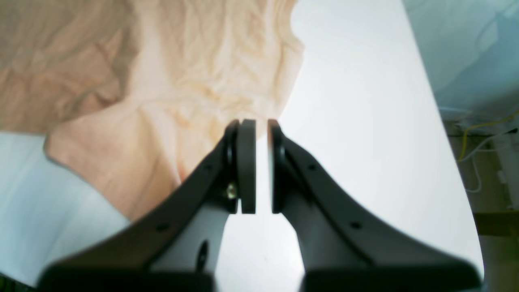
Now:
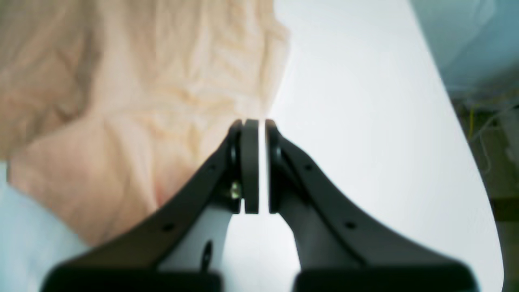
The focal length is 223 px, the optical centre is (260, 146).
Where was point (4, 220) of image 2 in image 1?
[38, 186]
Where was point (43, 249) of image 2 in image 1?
[73, 214]
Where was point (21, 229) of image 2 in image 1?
[54, 195]
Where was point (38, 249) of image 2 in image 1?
[69, 213]
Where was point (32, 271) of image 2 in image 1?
[62, 233]
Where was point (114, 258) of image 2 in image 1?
on the gripper
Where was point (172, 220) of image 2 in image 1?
on the gripper
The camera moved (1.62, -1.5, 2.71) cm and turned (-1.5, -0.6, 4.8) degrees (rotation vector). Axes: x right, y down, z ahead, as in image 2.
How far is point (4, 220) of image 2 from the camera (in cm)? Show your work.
Same point in image 1: (38, 186)
Lens distortion: too large to triangulate
Depth by eye ≈ 19.8 cm
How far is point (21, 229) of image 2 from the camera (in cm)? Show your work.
Same point in image 1: (54, 195)
Lens distortion: too large to triangulate
Depth by eye ≈ 19.6 cm
